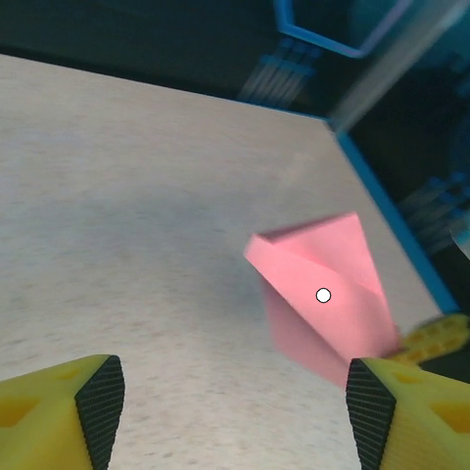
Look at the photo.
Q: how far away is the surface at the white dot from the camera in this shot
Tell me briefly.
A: The depth is 253 millimetres.
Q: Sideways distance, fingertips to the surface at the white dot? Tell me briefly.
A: 58 millimetres right, more or less.
